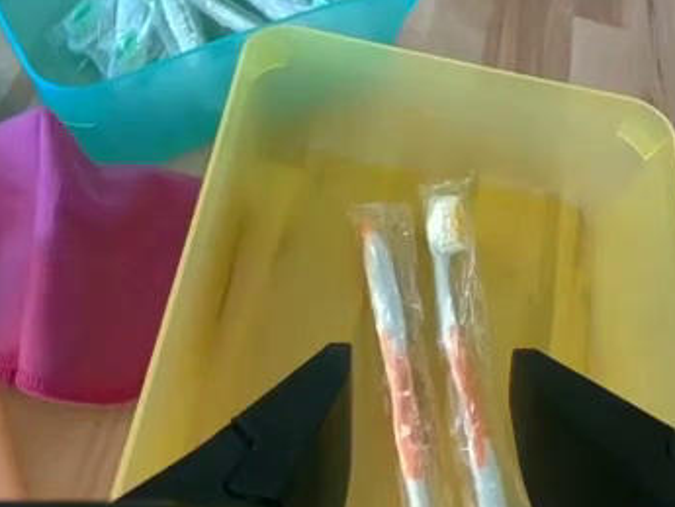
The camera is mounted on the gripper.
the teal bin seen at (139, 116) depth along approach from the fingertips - 0.17 m
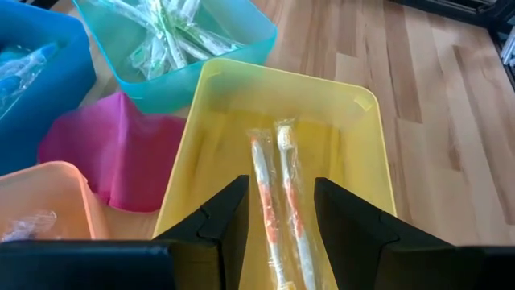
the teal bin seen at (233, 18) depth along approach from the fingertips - 0.30 m
